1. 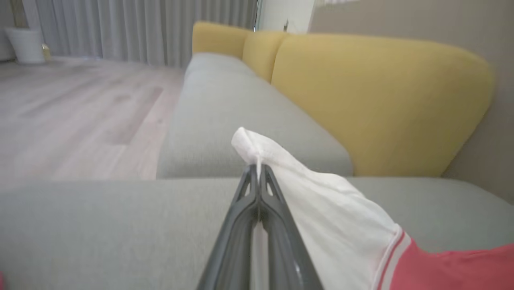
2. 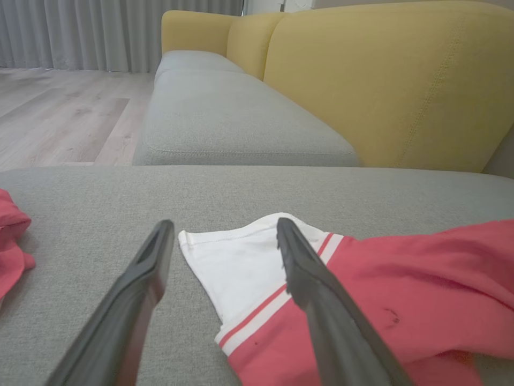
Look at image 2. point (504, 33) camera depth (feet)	2
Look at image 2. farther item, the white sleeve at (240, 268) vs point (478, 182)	point (478, 182)
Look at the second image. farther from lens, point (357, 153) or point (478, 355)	point (357, 153)
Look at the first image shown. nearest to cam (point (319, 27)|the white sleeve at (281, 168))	white sleeve at (281, 168)
